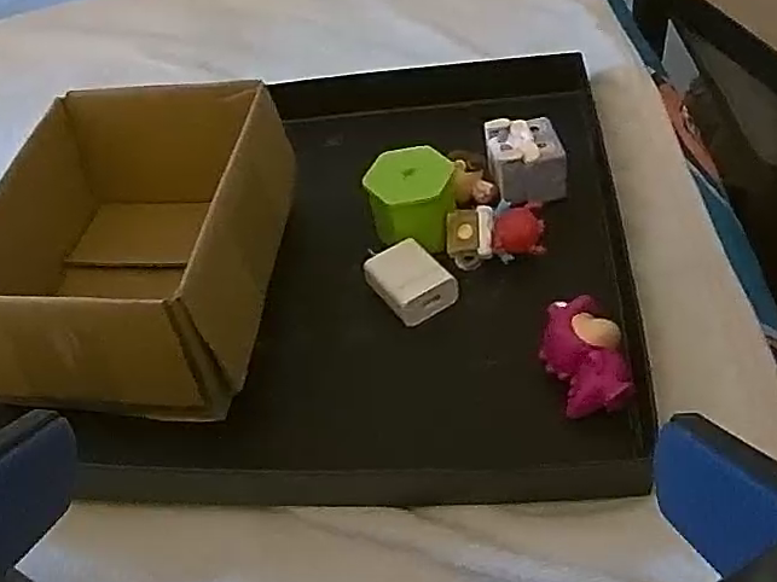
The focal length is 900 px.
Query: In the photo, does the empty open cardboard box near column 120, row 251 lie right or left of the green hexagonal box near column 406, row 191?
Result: Left
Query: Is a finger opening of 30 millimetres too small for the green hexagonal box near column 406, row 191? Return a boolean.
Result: True
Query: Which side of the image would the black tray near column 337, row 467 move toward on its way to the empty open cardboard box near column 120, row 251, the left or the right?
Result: Left
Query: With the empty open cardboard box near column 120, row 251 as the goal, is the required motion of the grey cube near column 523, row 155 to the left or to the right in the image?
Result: Left
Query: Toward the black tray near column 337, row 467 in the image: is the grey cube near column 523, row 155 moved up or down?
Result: Down
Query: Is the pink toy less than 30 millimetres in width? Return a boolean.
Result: False
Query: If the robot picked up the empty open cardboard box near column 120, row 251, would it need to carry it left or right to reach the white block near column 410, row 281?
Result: Right
